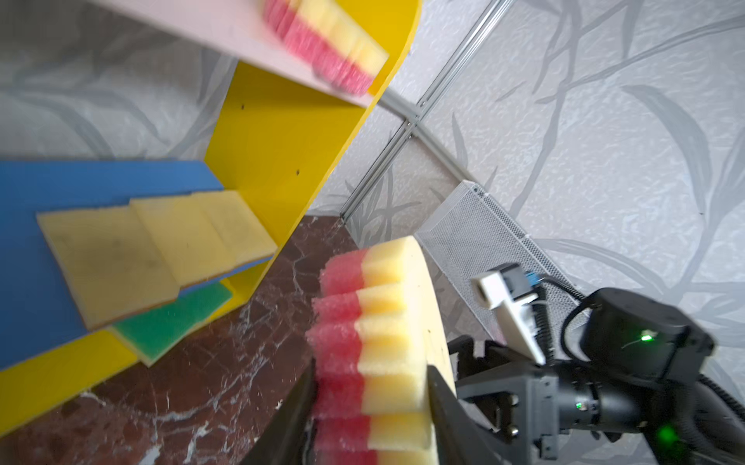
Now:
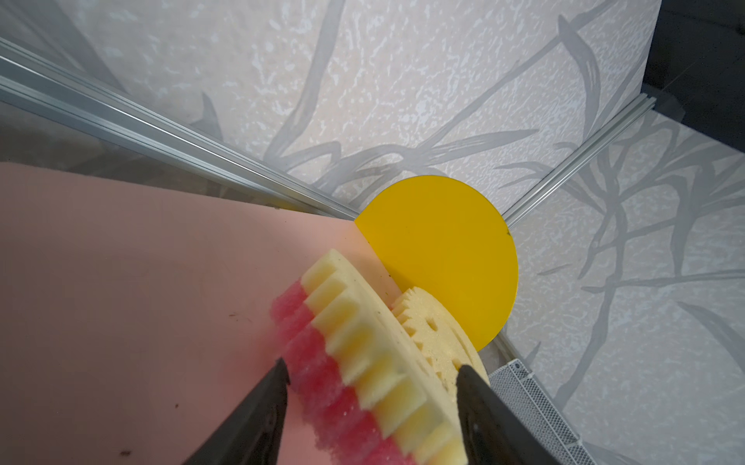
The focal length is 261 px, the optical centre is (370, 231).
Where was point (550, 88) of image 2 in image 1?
out of view
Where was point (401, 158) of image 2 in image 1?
out of view
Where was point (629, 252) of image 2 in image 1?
[581, 50]
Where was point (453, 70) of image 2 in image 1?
out of view
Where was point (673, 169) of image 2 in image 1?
out of view
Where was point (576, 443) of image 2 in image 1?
[525, 237]
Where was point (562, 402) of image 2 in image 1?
[516, 212]
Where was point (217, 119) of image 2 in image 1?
out of view
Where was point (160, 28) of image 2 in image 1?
out of view
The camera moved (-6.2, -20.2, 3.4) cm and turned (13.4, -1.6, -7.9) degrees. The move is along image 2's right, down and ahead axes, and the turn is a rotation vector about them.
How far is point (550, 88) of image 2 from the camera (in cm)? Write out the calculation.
Same point in image 1: out of view, so can't triangulate
Depth ≈ 45.6 cm
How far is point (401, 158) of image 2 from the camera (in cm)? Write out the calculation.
Same point in image 1: out of view, so can't triangulate
Depth ≈ 42.1 cm
